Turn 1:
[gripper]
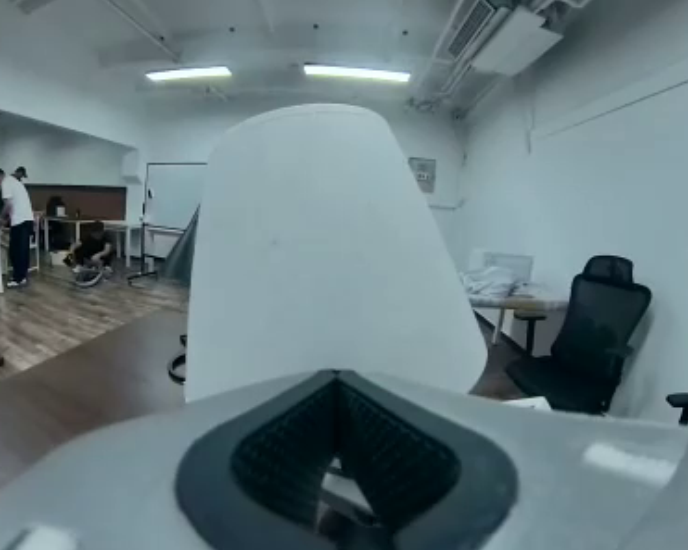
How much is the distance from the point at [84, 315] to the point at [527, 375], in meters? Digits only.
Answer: 3.55
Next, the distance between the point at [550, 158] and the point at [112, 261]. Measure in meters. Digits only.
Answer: 5.93
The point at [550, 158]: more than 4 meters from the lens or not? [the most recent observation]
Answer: no
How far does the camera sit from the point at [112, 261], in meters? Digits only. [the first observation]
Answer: 3.69
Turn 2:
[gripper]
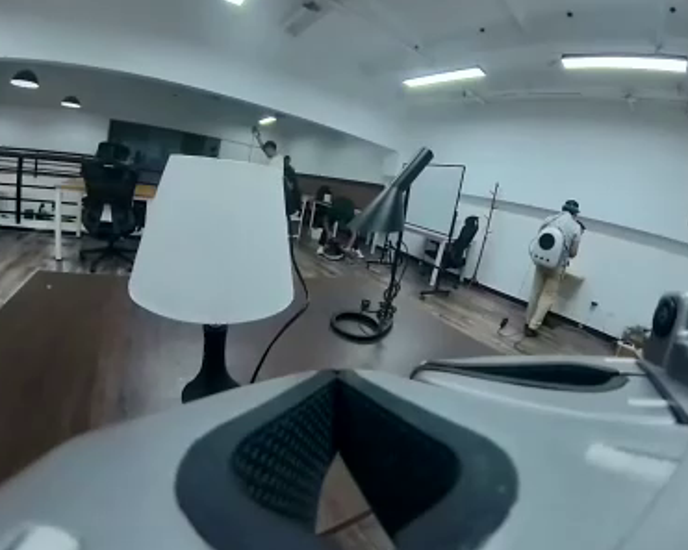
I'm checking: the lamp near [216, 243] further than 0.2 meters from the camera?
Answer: yes
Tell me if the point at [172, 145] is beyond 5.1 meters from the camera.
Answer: no
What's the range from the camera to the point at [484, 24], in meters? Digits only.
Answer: 2.24
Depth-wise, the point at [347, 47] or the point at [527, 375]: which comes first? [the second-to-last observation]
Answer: point at [527, 375]
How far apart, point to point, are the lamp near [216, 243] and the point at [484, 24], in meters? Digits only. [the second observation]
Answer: 3.82
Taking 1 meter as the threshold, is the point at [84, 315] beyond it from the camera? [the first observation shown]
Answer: yes
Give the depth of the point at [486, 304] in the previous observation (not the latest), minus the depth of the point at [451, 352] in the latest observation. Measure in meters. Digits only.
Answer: 0.98
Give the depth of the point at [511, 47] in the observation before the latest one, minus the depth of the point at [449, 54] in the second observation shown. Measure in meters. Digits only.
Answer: -1.25
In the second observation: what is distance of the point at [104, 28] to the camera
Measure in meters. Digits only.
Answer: 1.92
